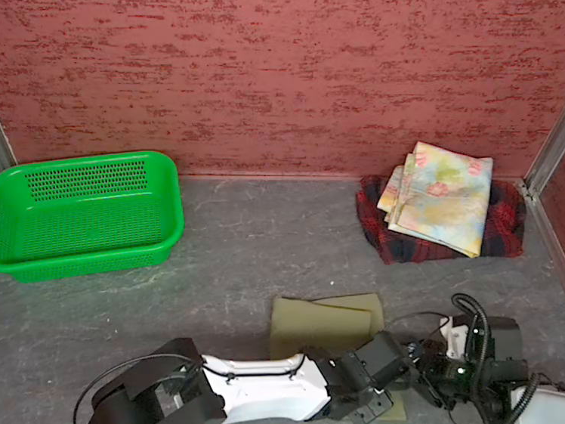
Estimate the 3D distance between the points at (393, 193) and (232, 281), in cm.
37.5
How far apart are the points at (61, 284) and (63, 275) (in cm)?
3.0
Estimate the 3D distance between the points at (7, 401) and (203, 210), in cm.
52.8
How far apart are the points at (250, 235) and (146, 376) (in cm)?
63.2
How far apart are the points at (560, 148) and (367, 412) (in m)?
0.763
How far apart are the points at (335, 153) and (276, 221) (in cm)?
21.2
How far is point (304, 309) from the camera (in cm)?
98.5
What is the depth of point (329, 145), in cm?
120.1
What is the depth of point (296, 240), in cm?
113.5
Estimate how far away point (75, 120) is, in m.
1.152
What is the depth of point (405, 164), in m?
1.178
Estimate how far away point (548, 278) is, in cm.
108.4
